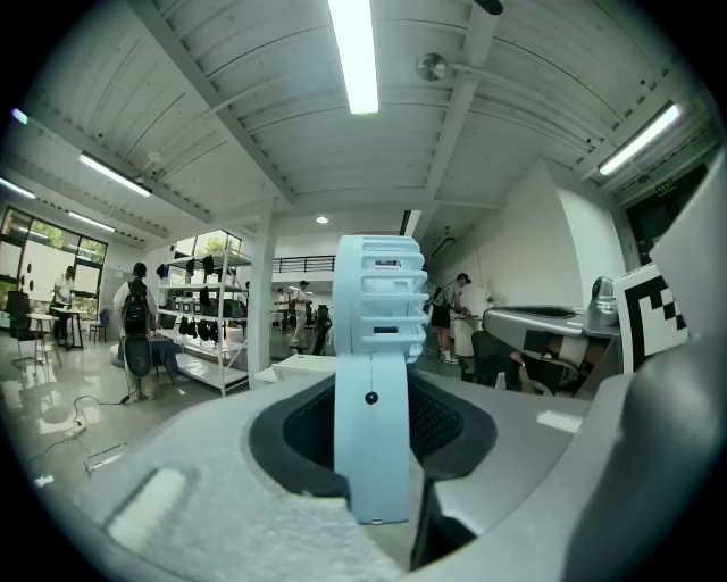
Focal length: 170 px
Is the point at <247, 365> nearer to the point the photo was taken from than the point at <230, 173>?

No

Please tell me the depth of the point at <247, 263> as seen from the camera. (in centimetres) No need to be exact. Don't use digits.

Two hundred thirty-two centimetres

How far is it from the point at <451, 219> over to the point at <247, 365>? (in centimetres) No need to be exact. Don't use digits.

Four hundred forty-seven centimetres

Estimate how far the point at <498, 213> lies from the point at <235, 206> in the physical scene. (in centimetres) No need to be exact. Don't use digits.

Four hundred forty-three centimetres

